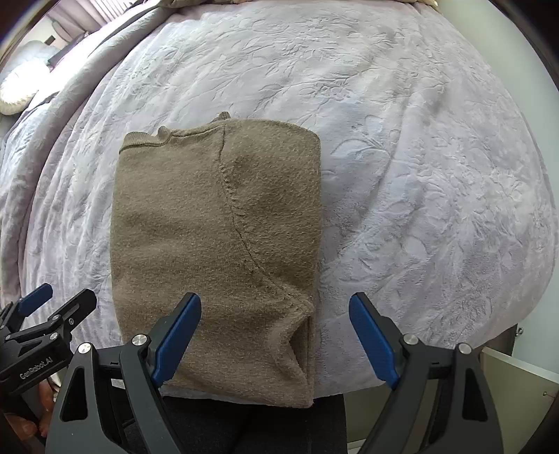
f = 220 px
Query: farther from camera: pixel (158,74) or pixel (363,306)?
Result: Pixel (158,74).
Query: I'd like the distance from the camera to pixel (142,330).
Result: 0.154 m.
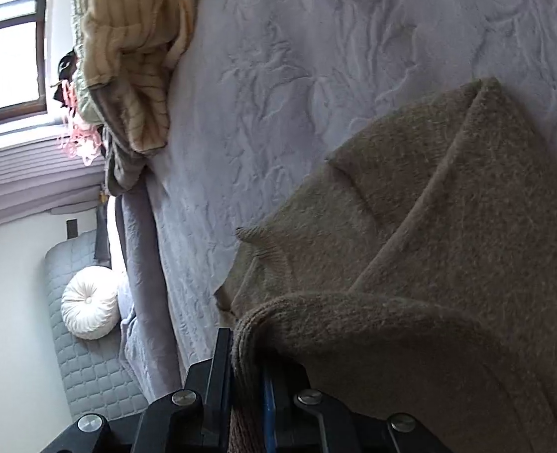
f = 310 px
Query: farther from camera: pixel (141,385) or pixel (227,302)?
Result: Pixel (141,385).
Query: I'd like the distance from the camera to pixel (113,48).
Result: 0.269 m.
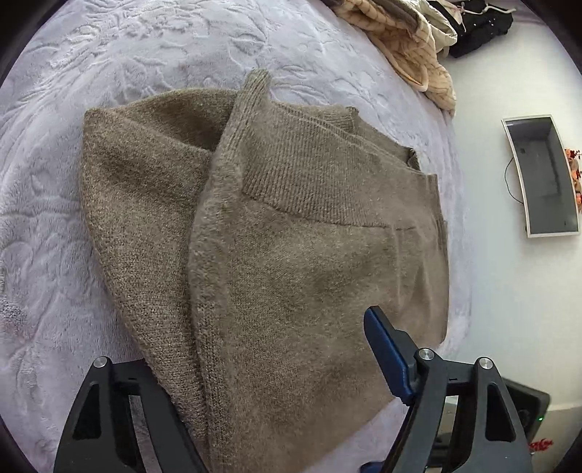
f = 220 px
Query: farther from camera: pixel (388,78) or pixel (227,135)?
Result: Pixel (388,78).
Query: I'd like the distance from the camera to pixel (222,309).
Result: 0.092 m.
